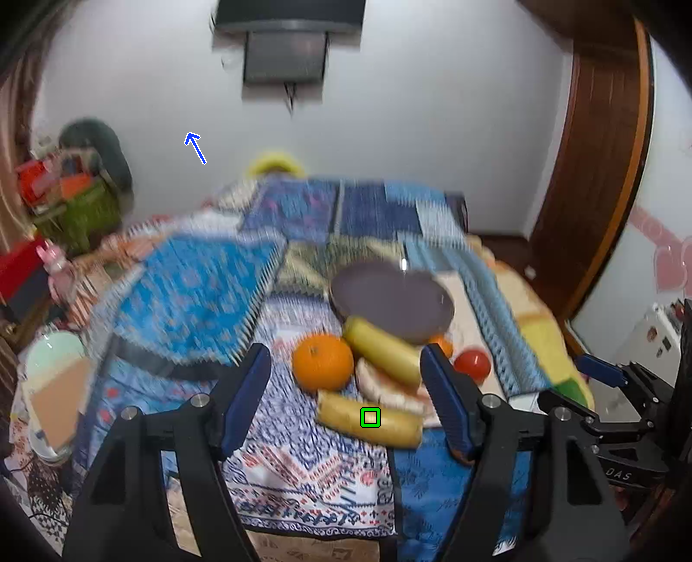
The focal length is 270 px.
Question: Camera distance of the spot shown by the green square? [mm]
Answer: 224 millimeters

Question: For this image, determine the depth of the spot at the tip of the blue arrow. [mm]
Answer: 1074 millimeters

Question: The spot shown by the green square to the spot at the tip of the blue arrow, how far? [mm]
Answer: 1501 millimeters

